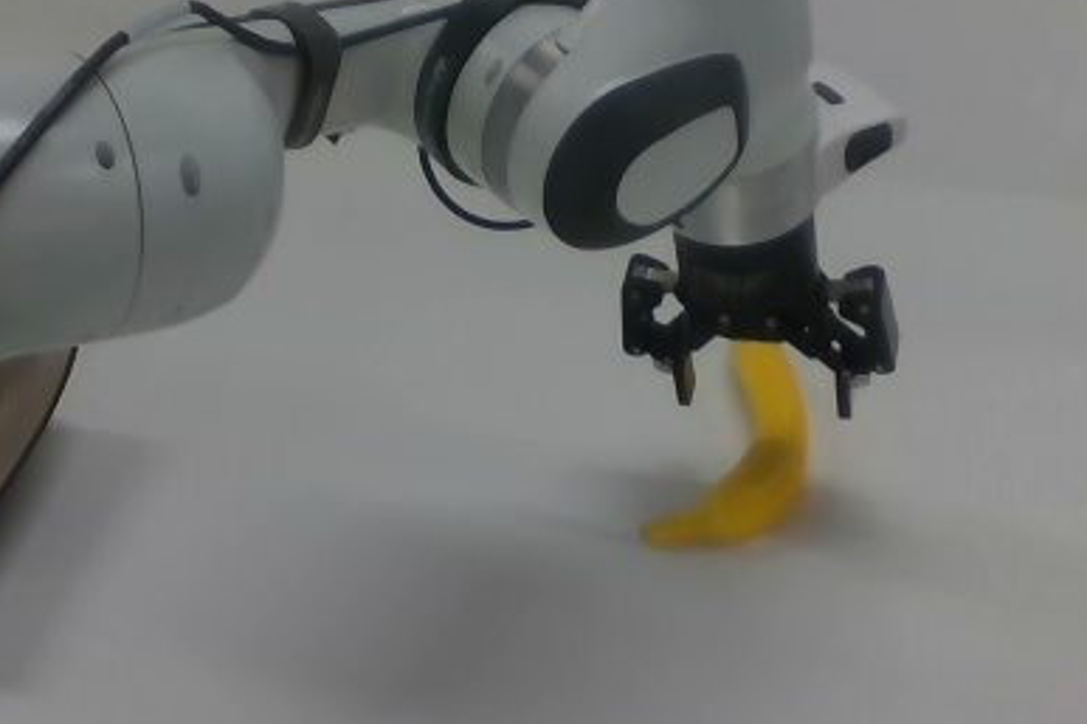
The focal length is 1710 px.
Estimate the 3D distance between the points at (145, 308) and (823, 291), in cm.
43.7
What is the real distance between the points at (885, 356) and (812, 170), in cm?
14.0
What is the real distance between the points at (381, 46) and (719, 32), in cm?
15.5
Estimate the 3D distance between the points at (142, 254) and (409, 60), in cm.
24.3
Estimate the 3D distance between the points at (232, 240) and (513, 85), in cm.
18.9
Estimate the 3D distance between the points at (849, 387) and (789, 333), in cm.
6.1
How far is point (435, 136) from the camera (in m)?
0.805
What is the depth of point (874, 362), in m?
0.929
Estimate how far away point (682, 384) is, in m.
0.990
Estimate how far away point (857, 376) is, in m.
0.948
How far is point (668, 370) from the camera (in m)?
0.992
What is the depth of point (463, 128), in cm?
78.1
